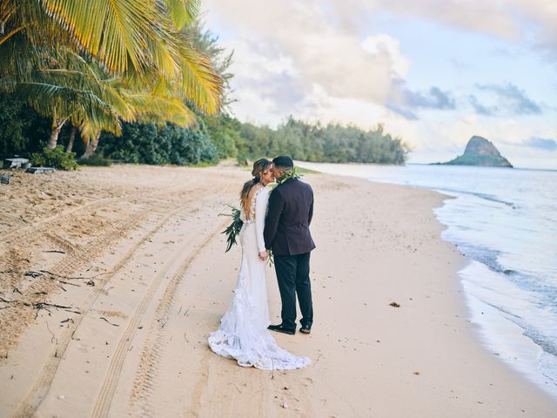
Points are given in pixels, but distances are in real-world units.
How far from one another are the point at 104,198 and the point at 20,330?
764 cm

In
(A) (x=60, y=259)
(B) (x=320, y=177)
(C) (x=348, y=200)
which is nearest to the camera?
(A) (x=60, y=259)

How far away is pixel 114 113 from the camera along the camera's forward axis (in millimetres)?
14281

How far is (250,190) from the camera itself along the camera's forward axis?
5168 millimetres

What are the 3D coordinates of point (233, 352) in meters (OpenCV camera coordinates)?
(-0.42, 1.33, 4.59)

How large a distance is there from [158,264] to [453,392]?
4.43 meters

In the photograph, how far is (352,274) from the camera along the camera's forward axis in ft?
26.9

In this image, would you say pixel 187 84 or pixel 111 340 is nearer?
pixel 111 340

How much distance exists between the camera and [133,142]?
26812 millimetres

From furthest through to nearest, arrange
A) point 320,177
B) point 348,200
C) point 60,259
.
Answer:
point 320,177
point 348,200
point 60,259

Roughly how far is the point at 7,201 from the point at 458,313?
8.18 meters

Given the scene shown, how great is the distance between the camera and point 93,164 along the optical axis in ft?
72.9

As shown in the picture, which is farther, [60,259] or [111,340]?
[60,259]

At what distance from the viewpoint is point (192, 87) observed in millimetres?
9070

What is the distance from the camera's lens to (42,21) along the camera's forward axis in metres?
8.09

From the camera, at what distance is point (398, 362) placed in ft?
16.2

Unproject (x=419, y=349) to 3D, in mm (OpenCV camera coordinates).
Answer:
(1532, 1522, 5359)

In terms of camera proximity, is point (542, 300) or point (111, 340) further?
point (542, 300)

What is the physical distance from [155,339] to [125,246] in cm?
349

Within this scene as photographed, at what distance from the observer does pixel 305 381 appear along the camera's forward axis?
4.29 m

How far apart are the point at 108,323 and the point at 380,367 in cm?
269

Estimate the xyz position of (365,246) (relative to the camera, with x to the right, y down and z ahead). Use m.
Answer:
(1.89, 0.82, 10.71)

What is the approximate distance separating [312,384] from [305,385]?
0.23 feet
